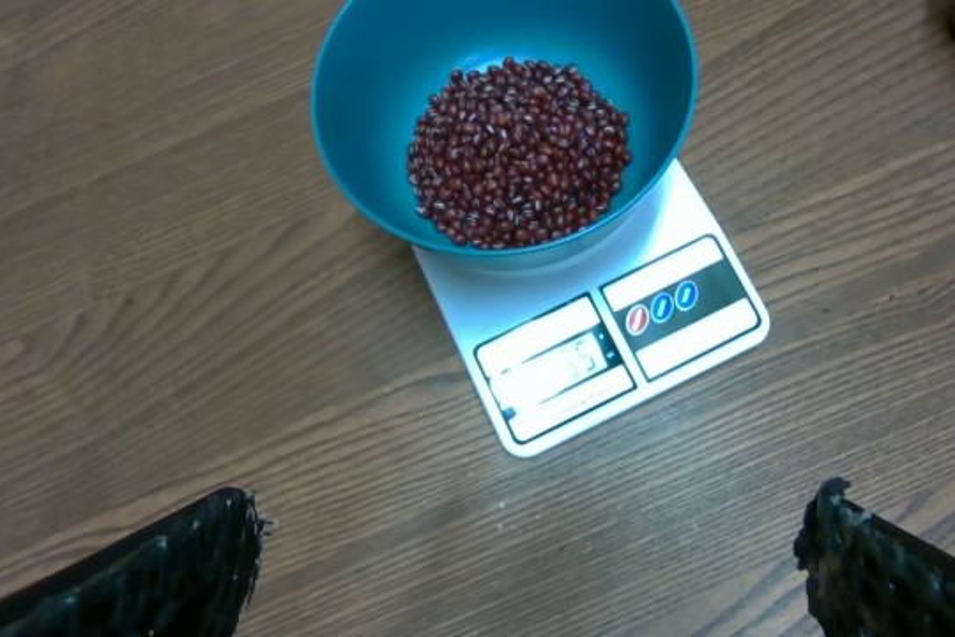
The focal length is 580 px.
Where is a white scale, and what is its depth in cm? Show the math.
Position in the image: (584, 333)
Edge pixels: (461, 358), (723, 237)
Size in pixels = √((723 − 461)² + (358 − 237)²) = 289 px
Real size ≈ 15.1 cm
Distance = focal length × real size / size in pixels = 580 × 15.1 / 289 = 30.3 cm
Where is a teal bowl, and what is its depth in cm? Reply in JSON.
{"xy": [400, 41], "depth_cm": 28.4}
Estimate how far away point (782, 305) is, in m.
0.312
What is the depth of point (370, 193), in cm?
26.1
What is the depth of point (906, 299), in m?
0.307
